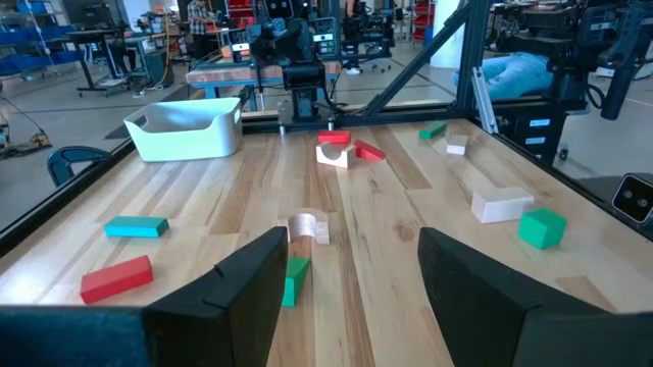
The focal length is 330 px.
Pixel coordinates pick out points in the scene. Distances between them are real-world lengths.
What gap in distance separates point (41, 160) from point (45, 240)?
3.593 meters

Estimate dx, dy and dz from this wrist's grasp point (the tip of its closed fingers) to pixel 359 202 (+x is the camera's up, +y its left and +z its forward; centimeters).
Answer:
(-0.3, -3.2, 34.7)

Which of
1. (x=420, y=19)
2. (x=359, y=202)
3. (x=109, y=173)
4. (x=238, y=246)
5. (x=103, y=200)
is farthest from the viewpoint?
(x=420, y=19)

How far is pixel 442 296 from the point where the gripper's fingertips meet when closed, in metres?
0.031

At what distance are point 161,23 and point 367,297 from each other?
4812 mm

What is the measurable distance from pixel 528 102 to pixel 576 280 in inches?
23.11

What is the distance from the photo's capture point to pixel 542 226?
0.342 m

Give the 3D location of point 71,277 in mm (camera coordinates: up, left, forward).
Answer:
(-98, 276, 350)

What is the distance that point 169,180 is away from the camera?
0.548m

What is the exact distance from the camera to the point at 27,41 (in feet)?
13.229

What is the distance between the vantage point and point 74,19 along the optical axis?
154.98 inches

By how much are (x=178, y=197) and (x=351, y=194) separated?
0.855ft

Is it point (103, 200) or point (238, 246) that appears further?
point (103, 200)

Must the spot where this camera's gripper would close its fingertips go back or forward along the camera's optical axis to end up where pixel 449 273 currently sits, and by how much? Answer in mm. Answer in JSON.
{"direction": "back", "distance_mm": 23}

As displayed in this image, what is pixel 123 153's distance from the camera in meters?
0.658

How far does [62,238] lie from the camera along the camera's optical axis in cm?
41.8

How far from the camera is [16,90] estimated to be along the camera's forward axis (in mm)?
5092

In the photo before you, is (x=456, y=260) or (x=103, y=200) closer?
(x=456, y=260)

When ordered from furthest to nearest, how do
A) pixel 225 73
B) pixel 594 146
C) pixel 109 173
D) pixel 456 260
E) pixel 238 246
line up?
pixel 594 146, pixel 225 73, pixel 109 173, pixel 238 246, pixel 456 260

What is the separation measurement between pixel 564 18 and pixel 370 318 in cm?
74.4

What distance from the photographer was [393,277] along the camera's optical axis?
0.326m

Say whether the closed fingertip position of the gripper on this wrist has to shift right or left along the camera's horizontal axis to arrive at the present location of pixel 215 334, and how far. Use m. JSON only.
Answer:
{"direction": "left", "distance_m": 0.028}

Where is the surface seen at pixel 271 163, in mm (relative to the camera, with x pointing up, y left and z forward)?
(41, 102, 591)

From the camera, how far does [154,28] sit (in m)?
4.084

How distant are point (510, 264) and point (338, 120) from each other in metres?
0.493

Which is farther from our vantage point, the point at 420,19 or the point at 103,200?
the point at 420,19

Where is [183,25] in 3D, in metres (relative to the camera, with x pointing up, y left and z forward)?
(1.902, 1.726, 3.878)
